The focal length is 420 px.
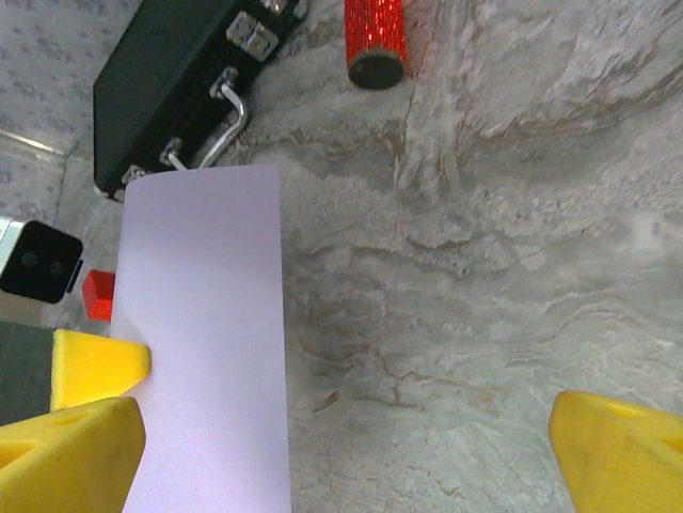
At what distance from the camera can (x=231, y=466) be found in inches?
7.10

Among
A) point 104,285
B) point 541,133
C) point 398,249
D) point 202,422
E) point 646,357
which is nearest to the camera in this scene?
point 646,357

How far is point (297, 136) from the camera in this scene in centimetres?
34.4

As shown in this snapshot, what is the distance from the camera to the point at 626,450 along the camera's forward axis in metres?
0.070

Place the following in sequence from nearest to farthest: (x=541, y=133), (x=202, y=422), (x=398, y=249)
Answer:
(x=202, y=422), (x=541, y=133), (x=398, y=249)

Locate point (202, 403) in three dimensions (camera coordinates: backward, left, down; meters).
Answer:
(-0.191, 0.065, 0.067)

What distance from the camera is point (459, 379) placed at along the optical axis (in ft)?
0.689

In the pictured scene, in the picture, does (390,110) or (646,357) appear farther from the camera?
(390,110)

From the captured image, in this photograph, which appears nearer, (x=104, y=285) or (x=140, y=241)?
(x=140, y=241)

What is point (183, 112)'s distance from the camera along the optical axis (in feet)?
1.314

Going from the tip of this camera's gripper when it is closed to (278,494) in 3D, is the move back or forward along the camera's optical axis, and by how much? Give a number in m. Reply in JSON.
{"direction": "forward", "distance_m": 0.077}

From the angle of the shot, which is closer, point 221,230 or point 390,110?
point 221,230

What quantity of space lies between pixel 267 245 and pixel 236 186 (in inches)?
1.62

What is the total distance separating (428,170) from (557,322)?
113mm

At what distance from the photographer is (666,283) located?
0.164 metres

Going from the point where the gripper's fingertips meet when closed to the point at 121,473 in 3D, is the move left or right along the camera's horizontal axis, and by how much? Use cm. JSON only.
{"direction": "left", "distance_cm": 4.8}

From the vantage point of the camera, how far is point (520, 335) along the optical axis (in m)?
0.196

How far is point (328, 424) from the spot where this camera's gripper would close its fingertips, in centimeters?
17.8

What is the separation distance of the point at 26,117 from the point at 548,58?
0.866 m

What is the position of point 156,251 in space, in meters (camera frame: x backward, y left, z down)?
(-0.216, 0.097, -0.003)

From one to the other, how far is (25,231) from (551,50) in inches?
11.80

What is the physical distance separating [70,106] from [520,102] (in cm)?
77.7

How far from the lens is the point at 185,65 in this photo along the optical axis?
1.217ft

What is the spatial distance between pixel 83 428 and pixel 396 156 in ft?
0.760

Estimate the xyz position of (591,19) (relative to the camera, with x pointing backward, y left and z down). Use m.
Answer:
(-0.207, -0.125, -0.119)

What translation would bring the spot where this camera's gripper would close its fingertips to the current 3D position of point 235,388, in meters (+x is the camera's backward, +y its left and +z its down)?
(-0.095, 0.050, 0.024)

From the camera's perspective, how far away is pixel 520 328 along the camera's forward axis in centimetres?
19.7
